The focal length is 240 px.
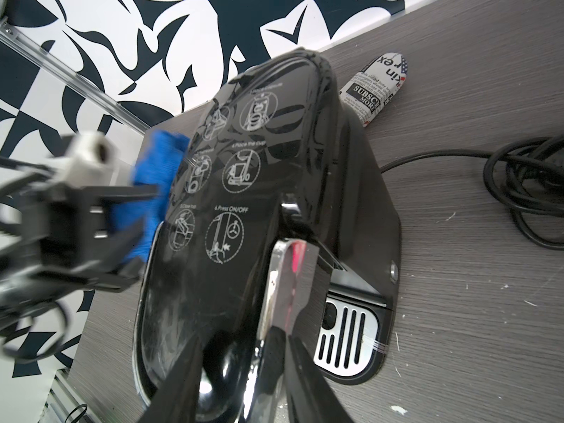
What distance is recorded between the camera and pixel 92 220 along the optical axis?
0.509 feet

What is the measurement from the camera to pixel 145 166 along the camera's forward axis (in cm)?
19.4

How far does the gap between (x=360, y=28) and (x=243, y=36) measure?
0.226m

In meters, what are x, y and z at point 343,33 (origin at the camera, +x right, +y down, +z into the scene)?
(0.109, -0.304, 0.455)

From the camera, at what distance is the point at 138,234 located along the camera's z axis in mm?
165

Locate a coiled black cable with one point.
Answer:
[528,190]

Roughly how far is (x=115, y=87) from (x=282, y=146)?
0.800 meters

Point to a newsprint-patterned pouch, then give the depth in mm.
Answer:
[376,88], 319 mm

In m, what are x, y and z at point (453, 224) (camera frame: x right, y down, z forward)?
(0.173, 0.013, 0.270)

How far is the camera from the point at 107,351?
1.598 ft

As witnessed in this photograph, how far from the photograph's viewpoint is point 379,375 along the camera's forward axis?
10.08 inches

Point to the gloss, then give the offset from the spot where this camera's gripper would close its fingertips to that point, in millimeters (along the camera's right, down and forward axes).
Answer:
(154, 183), offset (-91, -72, 86)

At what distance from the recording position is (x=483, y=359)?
0.229 m

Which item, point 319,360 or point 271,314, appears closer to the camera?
point 271,314

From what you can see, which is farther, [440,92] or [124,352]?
[124,352]

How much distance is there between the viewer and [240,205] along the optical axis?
112mm

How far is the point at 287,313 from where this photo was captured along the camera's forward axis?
8.8 cm

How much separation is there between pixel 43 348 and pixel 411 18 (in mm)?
1028

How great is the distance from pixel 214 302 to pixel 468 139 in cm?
31.8

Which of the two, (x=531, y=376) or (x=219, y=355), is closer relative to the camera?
(x=219, y=355)
